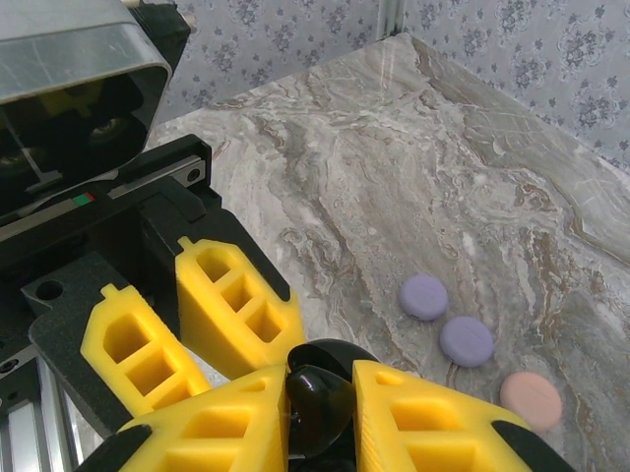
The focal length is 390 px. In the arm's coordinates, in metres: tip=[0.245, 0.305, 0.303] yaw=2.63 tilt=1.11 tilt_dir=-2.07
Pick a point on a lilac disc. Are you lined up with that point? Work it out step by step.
Lilac disc: at (467, 341)
Going straight down, the gripper lands at: (320, 381)
Gap right in the image: about 0.135 m
Gap up in the image: about 0.116 m
Image right, in the arm's axes = (cos(yaw), sin(yaw)) = (cos(2.63), sin(2.63)) = (-0.872, 0.490)
Image up, in the arm's axes = (-sin(yaw), cos(yaw)) = (-0.490, -0.872)
Move = gap right * image right + gap up * image up = 0.135 * (-0.872, 0.490) + 0.116 * (-0.490, -0.872) = (-0.175, -0.035) m
Goal = tip + move = (0.245, 0.305) + (-0.175, -0.035) = (0.070, 0.270) m
Length of the move = sqrt((-0.175)^2 + (-0.035)^2) = 0.178 m
Lined up (within 0.02 m)? 0.178 >= 0.02, so no
